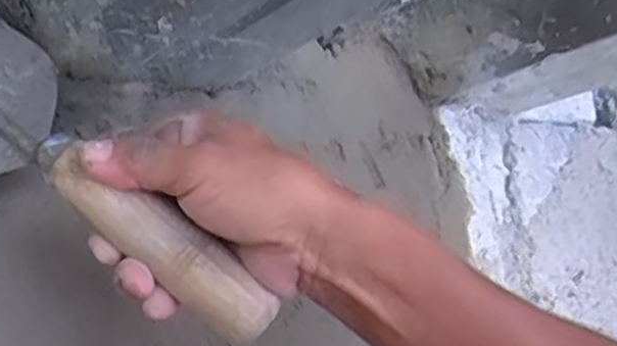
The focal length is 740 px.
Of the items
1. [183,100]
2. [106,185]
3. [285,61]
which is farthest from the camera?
[285,61]

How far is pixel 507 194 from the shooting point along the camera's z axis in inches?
27.73

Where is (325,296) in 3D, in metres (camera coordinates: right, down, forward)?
(0.007, 0.056, 0.330)

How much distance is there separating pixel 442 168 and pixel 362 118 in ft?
0.32

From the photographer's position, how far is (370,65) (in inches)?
23.11

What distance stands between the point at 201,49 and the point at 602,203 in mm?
535

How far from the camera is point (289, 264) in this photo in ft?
1.05

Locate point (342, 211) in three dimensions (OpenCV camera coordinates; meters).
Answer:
(0.014, 0.017, 0.317)

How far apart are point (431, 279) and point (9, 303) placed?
0.22 meters

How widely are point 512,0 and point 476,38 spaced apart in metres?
0.04

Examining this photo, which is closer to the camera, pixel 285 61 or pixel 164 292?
pixel 164 292

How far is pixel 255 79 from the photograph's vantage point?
0.52m

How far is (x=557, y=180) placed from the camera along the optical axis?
75.4 centimetres

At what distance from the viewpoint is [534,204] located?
727mm

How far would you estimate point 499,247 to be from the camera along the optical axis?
0.66m

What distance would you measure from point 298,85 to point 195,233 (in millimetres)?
233

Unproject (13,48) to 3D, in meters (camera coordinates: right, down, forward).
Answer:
(-0.159, -0.068, 0.389)

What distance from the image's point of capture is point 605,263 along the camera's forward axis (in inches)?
30.50

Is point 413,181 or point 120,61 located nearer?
point 120,61

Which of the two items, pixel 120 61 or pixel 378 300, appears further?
pixel 120 61

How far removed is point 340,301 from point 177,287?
0.07 metres

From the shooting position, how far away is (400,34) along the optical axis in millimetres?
599

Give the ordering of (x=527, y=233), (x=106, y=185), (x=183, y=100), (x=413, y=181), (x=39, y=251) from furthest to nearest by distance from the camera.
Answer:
(x=527, y=233), (x=413, y=181), (x=183, y=100), (x=39, y=251), (x=106, y=185)
